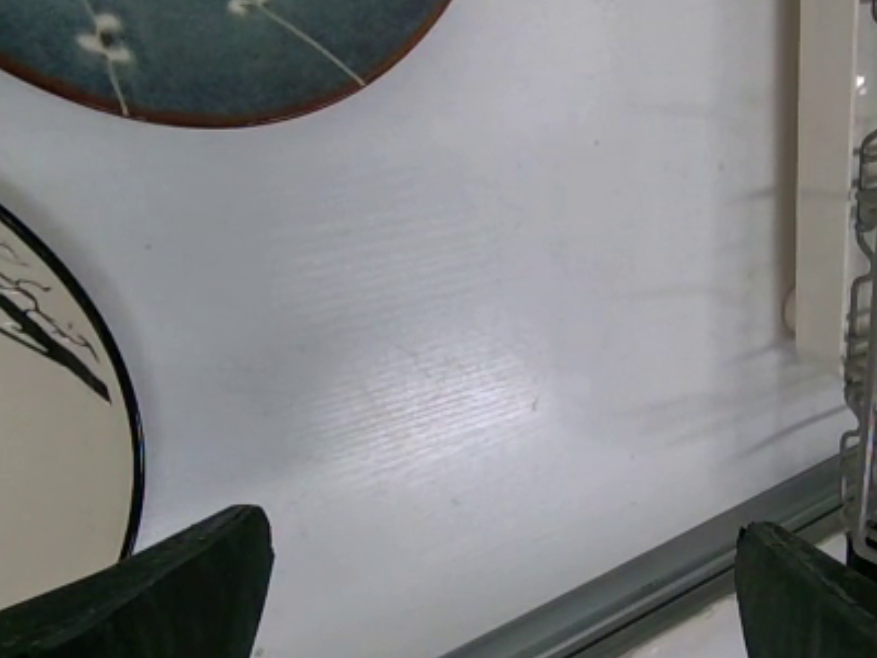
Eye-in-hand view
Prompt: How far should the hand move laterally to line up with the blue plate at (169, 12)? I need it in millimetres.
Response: 105 millimetres to the left

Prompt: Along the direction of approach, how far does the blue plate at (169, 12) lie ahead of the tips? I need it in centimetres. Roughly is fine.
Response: about 18 centimetres

